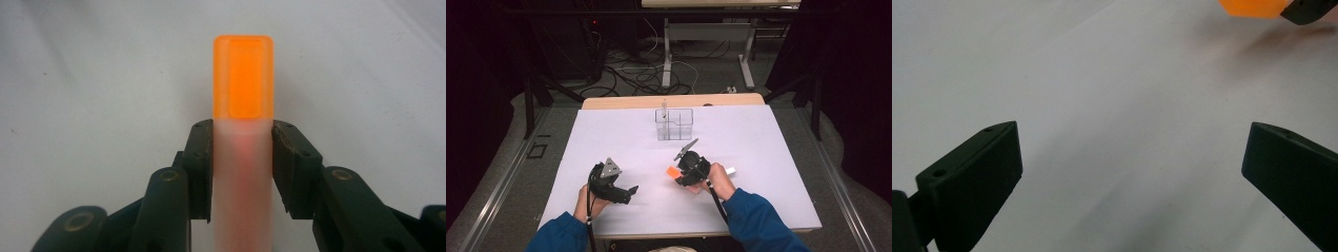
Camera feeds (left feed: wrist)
Q: the surface at column 142, row 58 vs the pale barrel at column 242, row 178, which is further away
A: The surface at column 142, row 58.
Q: Is the surface at column 284, row 24 nearer to the camera than the surface at column 224, row 44, or the other way round?
A: The surface at column 224, row 44.
Q: Camera distance of the orange cap at column 242, row 79 in centimetres?
A: 8 cm.
Q: Any idea how far the orange cap at column 242, row 79 is from the surface at column 284, row 24 in centimetres?
A: 9 cm.
Q: Which one is less deep in the scene, the surface at column 404, row 160 or the surface at column 34, row 76?
A: The surface at column 404, row 160.
Q: How far does the surface at column 441, row 152 lie from the point of view of this shot in centimetres?
A: 13 cm.
Q: how far is the surface at column 34, row 76 from the pale barrel at column 242, row 178 in real life
Use centimetres.
A: 16 cm.
Q: How much distance lies between the surface at column 404, row 160 and the surface at column 308, row 232, point to point in centimetres?
A: 7 cm.
